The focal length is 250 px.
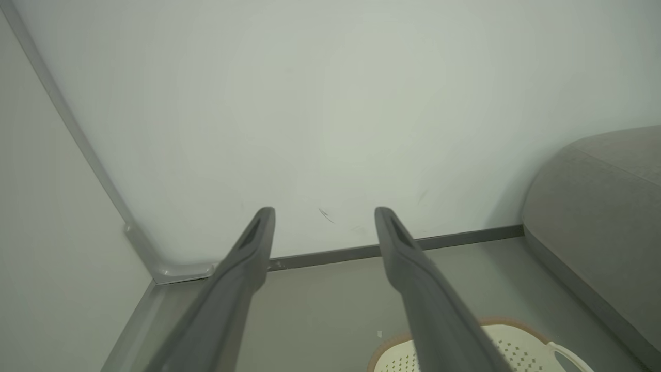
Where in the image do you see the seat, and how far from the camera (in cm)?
(594, 206), 44.0 cm

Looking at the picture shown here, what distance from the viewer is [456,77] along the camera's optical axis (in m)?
0.500

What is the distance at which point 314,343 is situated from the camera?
0.539 meters

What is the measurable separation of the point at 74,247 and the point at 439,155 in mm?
770

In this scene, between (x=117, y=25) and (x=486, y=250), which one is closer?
(x=117, y=25)

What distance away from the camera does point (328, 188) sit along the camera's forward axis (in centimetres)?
61.7

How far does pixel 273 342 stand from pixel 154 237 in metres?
0.408

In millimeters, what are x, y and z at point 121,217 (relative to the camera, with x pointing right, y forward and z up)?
(-487, 581, -87)

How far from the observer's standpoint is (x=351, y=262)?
72.2cm

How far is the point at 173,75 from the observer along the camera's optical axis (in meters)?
0.473

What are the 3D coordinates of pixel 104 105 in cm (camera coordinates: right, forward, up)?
(-44.8, 48.9, 15.1)

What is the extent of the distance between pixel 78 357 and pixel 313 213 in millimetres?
523

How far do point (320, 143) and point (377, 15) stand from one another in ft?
0.864

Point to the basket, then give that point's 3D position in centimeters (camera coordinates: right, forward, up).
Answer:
[516, 351], at (30.5, 39.2, -27.7)

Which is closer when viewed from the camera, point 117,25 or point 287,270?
point 117,25

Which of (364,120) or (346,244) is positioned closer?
(364,120)

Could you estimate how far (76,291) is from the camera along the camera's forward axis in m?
0.442

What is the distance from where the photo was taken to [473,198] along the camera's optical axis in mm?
653

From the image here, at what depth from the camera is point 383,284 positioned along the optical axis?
0.648 meters
